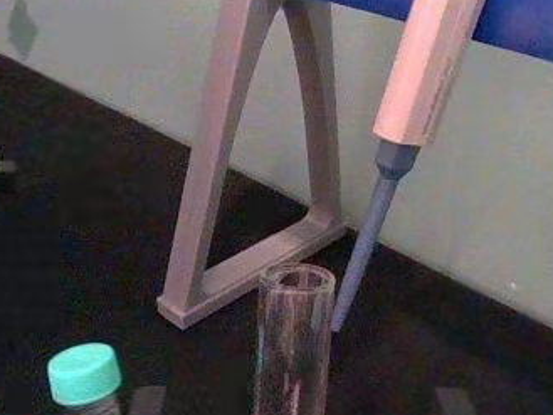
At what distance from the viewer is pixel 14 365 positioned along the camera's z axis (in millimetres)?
383

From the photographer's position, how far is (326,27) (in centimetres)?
40.1

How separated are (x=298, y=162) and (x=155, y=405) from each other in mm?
411

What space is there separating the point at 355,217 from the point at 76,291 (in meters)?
0.217

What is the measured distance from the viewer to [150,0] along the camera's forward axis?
0.607m

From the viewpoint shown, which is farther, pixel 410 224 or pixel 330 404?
pixel 410 224

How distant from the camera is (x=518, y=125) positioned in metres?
0.408

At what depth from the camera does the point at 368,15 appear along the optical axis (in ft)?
1.488

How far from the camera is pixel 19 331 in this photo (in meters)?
0.407

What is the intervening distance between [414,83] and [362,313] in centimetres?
21.3

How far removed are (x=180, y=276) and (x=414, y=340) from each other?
5.97 inches

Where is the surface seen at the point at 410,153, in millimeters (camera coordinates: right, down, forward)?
(57, -23, 279)

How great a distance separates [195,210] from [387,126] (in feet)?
0.500

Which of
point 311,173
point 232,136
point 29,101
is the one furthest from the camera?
point 29,101

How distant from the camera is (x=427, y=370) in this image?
39.6 cm

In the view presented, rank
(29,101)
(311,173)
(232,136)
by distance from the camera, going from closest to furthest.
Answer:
(232,136) < (311,173) < (29,101)

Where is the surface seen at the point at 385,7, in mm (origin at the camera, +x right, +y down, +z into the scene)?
(50, -91, 301)

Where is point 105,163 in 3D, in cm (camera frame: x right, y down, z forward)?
(-15.5, -4.0, 59.6)

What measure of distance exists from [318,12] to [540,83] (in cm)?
13.7

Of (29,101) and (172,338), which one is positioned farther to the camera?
(29,101)

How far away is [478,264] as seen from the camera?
1.522 feet

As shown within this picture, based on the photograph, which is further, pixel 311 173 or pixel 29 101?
pixel 29 101

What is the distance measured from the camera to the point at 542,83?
38.8cm
